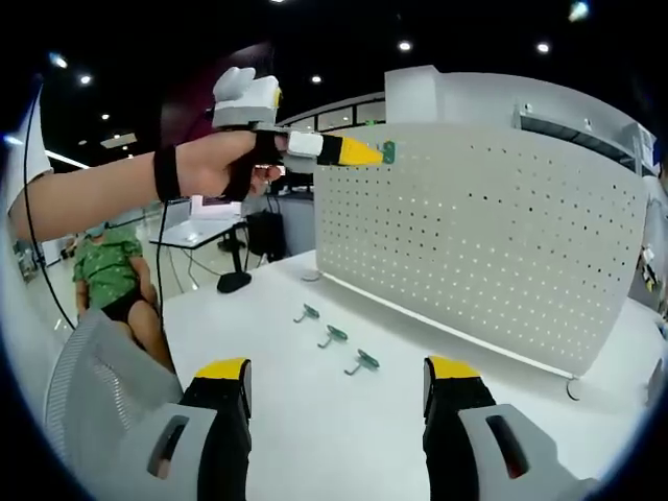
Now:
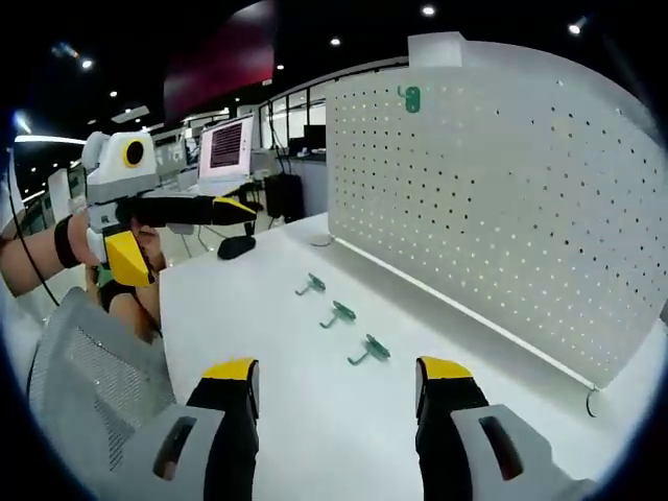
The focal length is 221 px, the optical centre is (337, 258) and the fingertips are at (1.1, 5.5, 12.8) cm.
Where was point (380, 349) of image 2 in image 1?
[371, 361]
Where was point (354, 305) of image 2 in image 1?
[345, 328]
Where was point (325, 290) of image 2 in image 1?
[319, 318]
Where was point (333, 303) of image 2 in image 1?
[327, 327]
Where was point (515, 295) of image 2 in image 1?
[493, 313]
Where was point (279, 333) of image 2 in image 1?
[282, 354]
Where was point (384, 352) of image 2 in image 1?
[374, 363]
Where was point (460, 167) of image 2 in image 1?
[432, 209]
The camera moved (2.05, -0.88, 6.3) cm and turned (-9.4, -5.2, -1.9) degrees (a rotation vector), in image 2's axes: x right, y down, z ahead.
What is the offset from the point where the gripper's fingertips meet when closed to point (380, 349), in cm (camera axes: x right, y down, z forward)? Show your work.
Match in image 1: (371, 361)
Lens distortion: too large to triangulate
Depth ≈ 25.8 cm
Right of the camera ≈ 5.4 cm
Down from the camera ≈ 11.5 cm
Offset = (right, down, depth) − fingertips = (5.4, 11.5, 25.8) − (1.1, 5.5, 12.8) = (4.3, 6.0, 13.0) cm
Would the fingertips close on that exact spot? no
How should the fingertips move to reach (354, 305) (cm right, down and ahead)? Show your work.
Match in image 1: (345, 328)
Lens distortion: too large to triangulate
Depth ≈ 34.7 cm
Right of the camera = (x − centre x) × depth ÷ focal length = (354 − 337) × 34.7 ÷ 221 = 2.7 cm
Down from the camera = (y − centre y) × depth ÷ focal length = (305 − 258) × 34.7 ÷ 221 = 7.4 cm
Offset = (right, down, depth) − fingertips = (2.7, 7.4, 34.7) − (1.1, 5.5, 12.8) = (1.6, 1.9, 21.9) cm
Would the fingertips close on that exact spot? no
